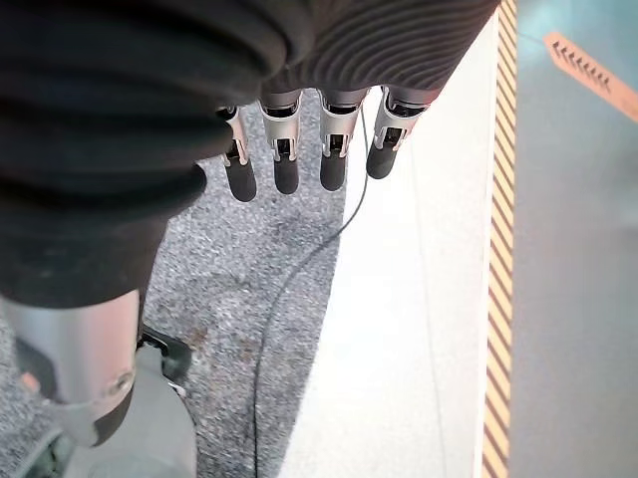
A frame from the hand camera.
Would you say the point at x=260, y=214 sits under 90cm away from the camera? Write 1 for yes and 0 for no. 1
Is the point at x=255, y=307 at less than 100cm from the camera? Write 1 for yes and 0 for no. 1
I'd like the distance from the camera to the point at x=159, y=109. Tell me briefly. The point at x=159, y=109 sits about 4.7cm away.
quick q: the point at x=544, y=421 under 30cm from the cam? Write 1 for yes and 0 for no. 0
